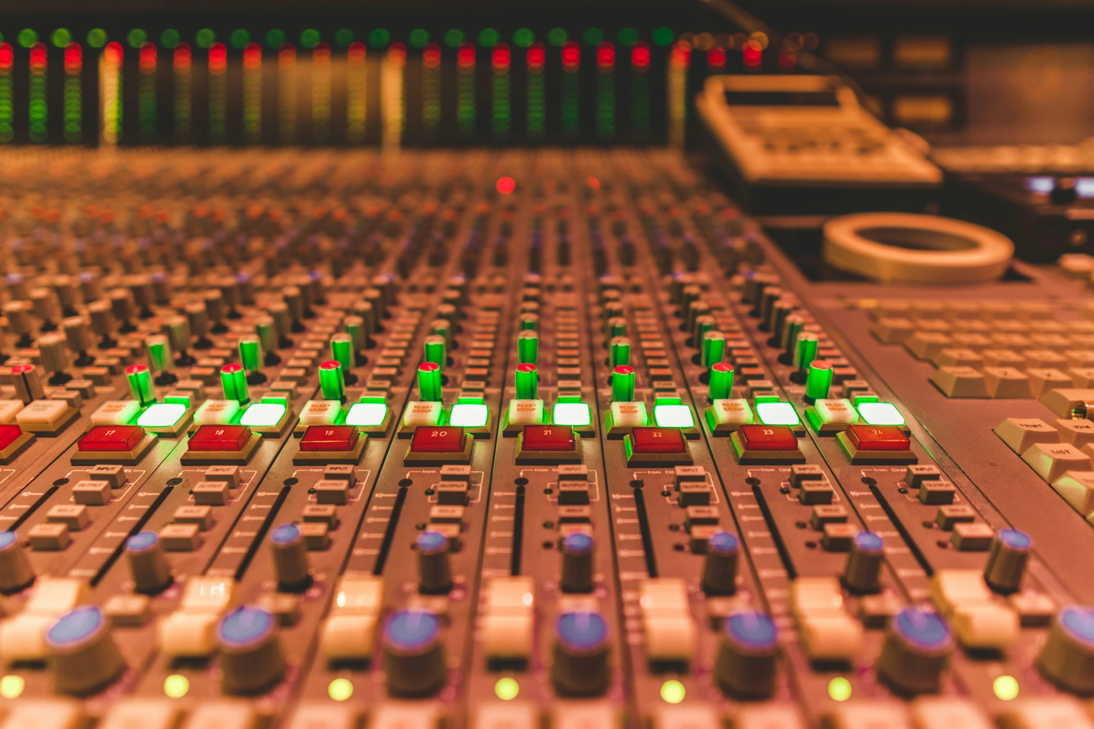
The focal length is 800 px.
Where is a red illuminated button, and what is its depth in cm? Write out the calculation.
Position in the image: (111, 438)
Opposite edges: (80, 442), (144, 434)
Span in the image = sqrt((144 - 80)**2 + (442 - 434)**2) = 64 px
Actual span ~ 2.1 cm
Distance from the camera = focal length * actual span / span in the image = 800 * 2.1 / 64 = 26.2 cm
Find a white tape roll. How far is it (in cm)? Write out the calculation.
Position in the image: (915, 248)
Opposite edges: (825, 239), (1011, 255)
Span in the image = sqrt((1011 - 825)**2 + (255 - 239)**2) = 187 px
Actual span ~ 10.5 cm
Distance from the camera = focal length * actual span / span in the image = 800 * 10.5 / 187 = 44.9 cm
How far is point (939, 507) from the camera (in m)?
0.23
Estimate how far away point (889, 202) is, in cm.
52.7
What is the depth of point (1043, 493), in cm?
24.5
